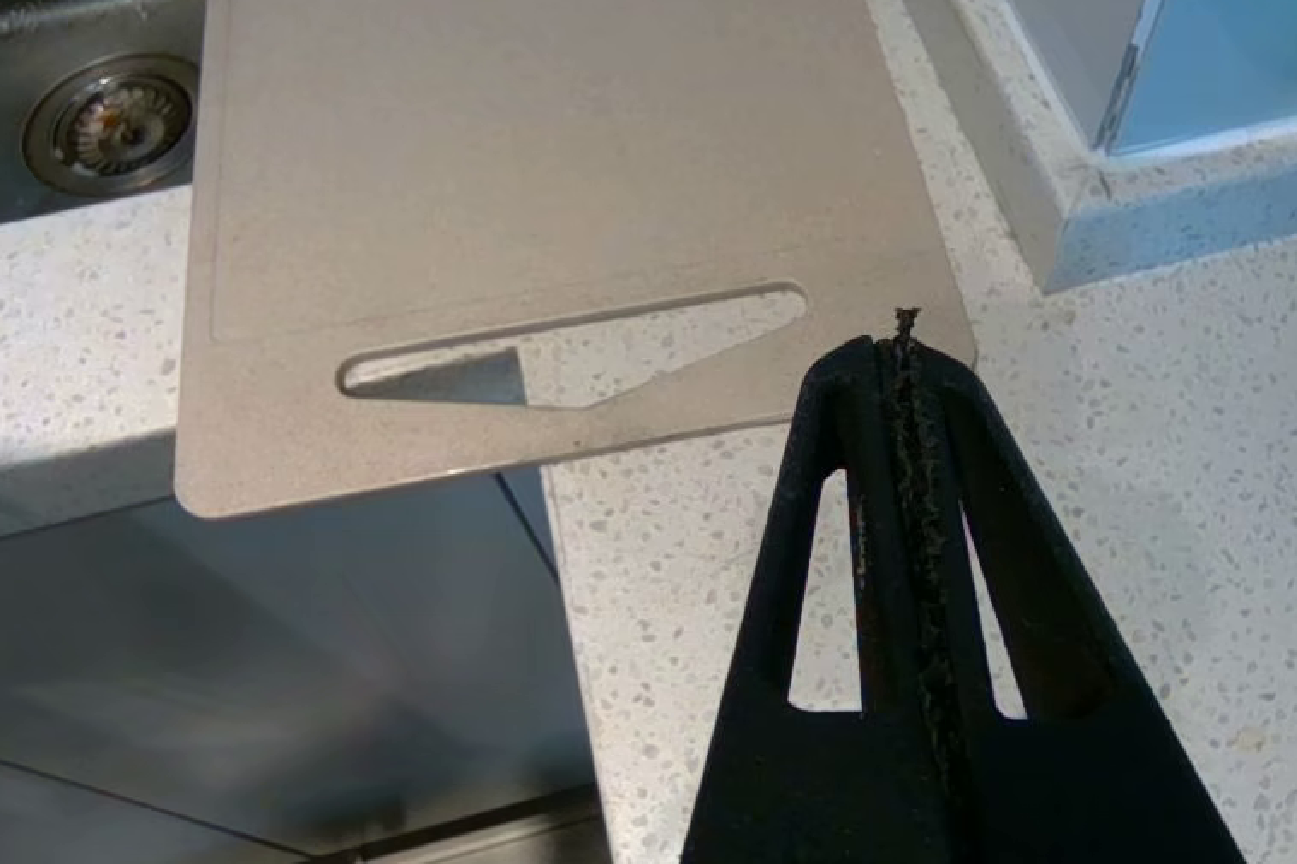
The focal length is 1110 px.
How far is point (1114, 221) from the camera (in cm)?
30.4
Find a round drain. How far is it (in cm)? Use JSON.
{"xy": [106, 141], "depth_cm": 66.4}
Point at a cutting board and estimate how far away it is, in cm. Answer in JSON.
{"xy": [555, 127], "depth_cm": 37.1}
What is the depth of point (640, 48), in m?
0.388
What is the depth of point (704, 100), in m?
0.373
